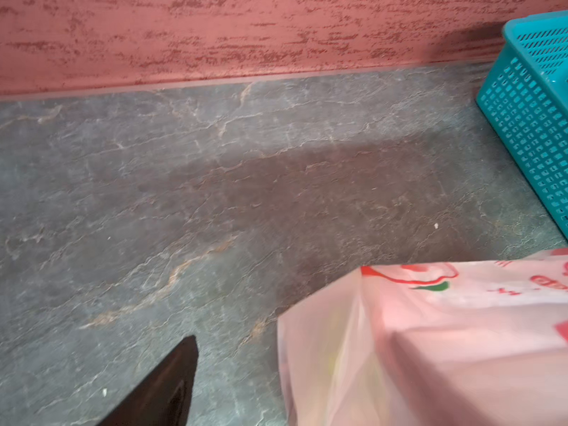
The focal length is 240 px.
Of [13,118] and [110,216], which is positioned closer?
[110,216]

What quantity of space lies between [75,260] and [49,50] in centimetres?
27.2

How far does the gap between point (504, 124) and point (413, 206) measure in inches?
8.31

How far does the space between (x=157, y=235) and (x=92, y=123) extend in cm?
19.1

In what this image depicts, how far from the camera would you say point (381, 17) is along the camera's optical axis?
14.59 inches

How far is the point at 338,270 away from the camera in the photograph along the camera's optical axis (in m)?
0.301

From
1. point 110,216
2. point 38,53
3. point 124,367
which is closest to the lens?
point 124,367

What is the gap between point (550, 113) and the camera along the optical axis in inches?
11.94

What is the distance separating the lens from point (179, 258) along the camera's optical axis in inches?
11.56

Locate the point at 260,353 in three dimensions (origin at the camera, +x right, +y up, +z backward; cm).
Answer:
(-2.5, -14.4, -26.4)

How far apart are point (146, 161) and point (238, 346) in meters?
0.255

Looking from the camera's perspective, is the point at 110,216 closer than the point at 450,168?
Yes

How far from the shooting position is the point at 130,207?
31.1cm

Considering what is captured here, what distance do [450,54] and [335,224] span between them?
42.9 centimetres

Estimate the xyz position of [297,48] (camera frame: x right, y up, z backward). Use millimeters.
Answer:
(24, 254, -393)

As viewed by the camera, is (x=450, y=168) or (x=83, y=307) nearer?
(x=83, y=307)

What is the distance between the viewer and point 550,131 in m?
0.311

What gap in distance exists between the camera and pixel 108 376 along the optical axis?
25.0 cm

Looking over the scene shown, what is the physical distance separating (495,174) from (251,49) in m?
0.430

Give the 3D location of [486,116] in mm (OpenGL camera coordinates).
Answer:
(351, 155, -399)

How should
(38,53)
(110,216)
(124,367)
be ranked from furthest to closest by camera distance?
1. (38,53)
2. (110,216)
3. (124,367)

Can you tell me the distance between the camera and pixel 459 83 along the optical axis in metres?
0.430

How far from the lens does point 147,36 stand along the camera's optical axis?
338 millimetres
